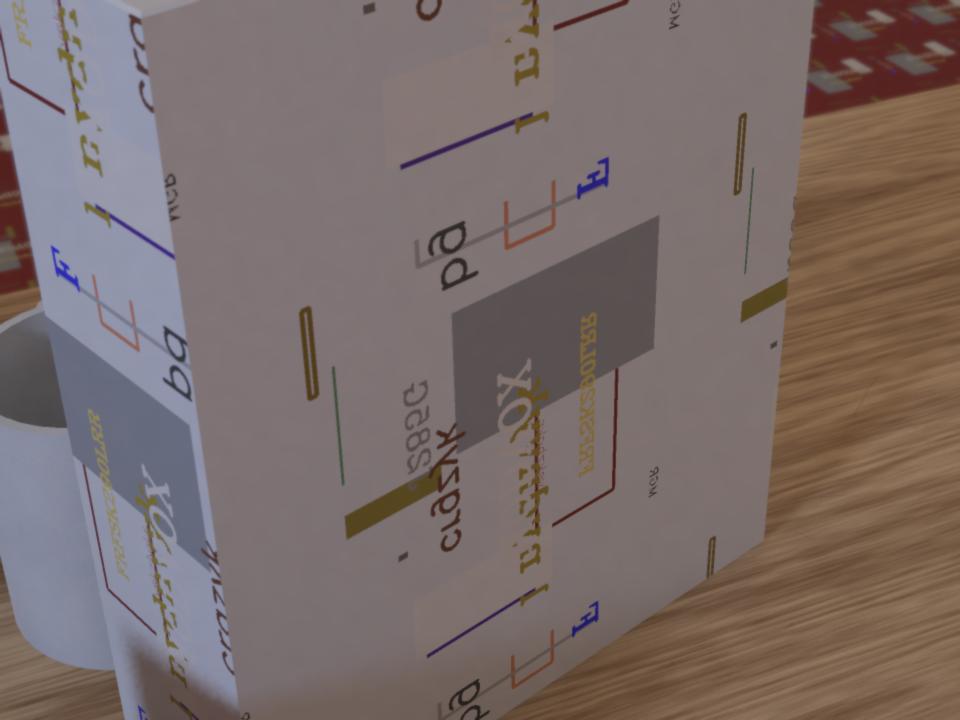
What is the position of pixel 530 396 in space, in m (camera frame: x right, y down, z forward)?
(0.012, 0.008, 0.369)

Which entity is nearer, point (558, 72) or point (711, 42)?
point (558, 72)

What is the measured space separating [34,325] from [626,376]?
16.5cm

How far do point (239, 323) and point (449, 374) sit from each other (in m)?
0.061

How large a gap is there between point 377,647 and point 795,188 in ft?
0.509

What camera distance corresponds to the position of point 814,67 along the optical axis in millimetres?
2674

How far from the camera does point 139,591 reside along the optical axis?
1.191 feet

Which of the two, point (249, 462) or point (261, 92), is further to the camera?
point (249, 462)

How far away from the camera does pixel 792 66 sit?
0.386 m

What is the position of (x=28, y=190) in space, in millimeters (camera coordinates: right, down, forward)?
(-90, -34, 323)

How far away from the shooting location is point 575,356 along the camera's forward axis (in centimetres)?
37.4

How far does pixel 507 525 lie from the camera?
0.383 m

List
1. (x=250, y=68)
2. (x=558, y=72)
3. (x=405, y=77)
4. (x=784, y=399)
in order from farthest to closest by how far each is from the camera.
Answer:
(x=784, y=399) → (x=558, y=72) → (x=405, y=77) → (x=250, y=68)

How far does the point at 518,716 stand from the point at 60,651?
0.124 metres

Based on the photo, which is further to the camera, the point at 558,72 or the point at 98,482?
the point at 98,482

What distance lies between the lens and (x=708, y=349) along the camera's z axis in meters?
0.411

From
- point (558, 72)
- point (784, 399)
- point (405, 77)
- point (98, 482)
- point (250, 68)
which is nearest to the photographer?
point (250, 68)

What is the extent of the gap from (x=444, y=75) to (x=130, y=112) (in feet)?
0.211

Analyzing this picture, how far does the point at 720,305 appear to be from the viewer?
406 mm

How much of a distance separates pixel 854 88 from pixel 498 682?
7.645ft

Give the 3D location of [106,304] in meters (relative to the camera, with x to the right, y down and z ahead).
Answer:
(-0.073, -0.011, 0.315)

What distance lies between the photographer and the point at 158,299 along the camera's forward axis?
0.296 metres

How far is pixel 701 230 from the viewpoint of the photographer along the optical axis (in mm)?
388
